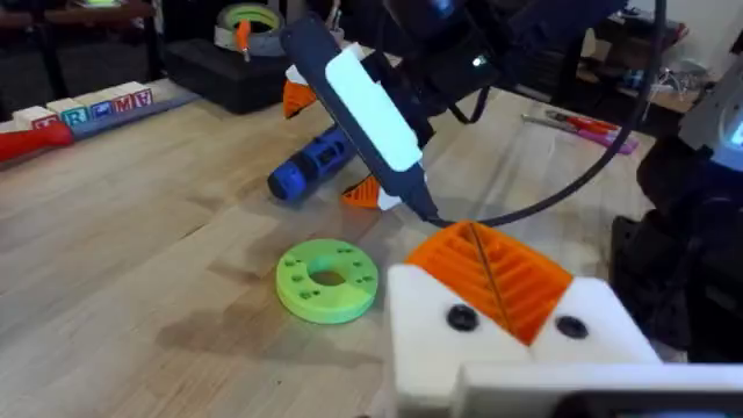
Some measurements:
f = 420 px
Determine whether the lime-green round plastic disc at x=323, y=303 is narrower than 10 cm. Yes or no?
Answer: Yes
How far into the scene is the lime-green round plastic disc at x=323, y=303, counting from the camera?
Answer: Roughly 33.9 cm
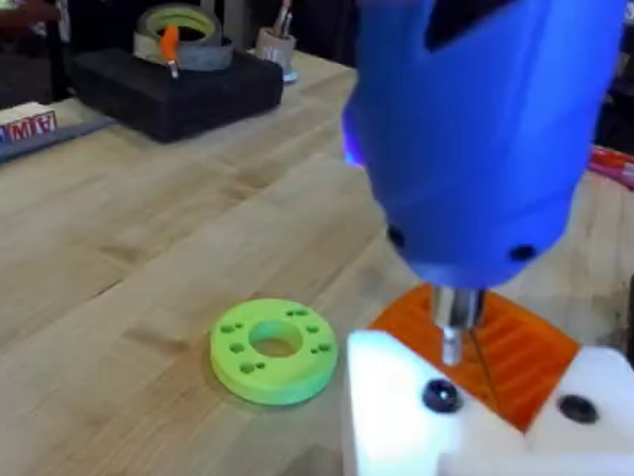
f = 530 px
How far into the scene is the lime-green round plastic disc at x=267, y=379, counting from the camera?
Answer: Roughly 34.0 cm
